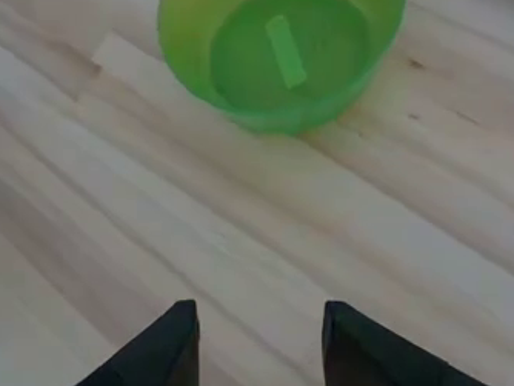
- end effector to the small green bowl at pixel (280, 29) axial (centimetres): 20.9
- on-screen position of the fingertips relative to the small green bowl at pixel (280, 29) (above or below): below
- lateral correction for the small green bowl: right
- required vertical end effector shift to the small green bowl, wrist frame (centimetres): up 6.3
